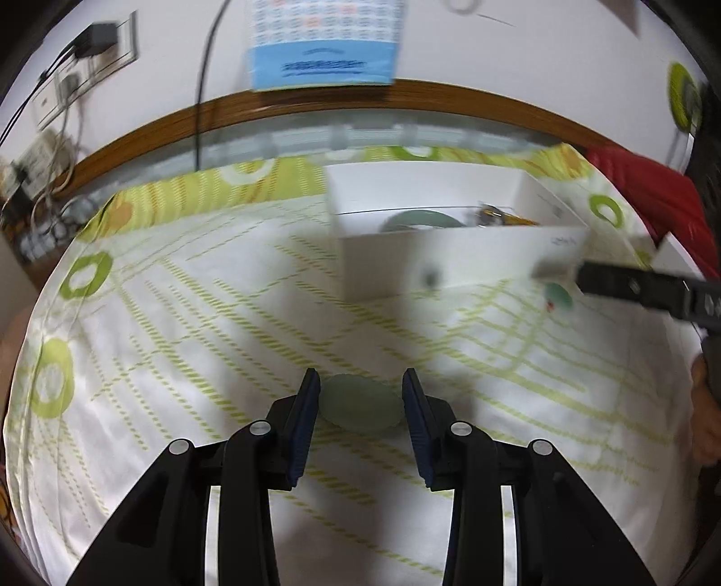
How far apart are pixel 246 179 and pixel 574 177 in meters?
0.444

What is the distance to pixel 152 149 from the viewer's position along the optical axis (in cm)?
23.4

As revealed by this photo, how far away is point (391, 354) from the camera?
0.138 meters

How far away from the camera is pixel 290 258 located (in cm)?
18.2

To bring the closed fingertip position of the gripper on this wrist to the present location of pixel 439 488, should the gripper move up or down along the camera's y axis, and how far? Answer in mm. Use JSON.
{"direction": "down", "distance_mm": 18}

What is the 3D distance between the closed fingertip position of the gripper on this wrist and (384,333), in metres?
0.028

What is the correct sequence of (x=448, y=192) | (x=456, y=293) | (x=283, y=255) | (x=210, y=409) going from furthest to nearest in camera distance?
1. (x=448, y=192)
2. (x=283, y=255)
3. (x=456, y=293)
4. (x=210, y=409)

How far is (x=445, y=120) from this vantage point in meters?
0.306

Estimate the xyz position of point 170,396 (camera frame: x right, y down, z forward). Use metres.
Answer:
(-0.102, 0.049, 0.117)

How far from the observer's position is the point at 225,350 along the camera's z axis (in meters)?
0.137

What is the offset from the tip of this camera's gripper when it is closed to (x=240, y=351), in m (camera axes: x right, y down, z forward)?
(-0.064, -0.011, 0.007)

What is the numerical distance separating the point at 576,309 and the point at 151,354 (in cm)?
28.6

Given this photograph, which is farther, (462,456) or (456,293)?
(456,293)

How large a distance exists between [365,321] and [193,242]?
0.522ft

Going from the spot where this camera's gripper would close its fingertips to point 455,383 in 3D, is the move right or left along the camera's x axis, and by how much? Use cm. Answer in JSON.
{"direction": "right", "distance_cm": 4.7}

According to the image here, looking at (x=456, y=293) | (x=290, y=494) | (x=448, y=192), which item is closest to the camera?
(x=290, y=494)

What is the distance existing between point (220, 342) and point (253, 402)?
0.139 feet

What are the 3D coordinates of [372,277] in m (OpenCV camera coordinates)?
(0.006, -0.015, 0.148)

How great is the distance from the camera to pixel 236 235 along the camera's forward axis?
7.83 inches

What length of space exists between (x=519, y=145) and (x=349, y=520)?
0.484 metres

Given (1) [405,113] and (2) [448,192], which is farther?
(1) [405,113]

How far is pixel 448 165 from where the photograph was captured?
195 millimetres

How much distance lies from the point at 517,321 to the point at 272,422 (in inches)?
5.72

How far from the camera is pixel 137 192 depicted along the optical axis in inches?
8.67

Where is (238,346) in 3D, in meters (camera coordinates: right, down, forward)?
(-0.066, 0.022, 0.139)

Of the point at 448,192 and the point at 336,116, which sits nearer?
the point at 448,192

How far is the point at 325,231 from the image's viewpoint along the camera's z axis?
7.94 inches
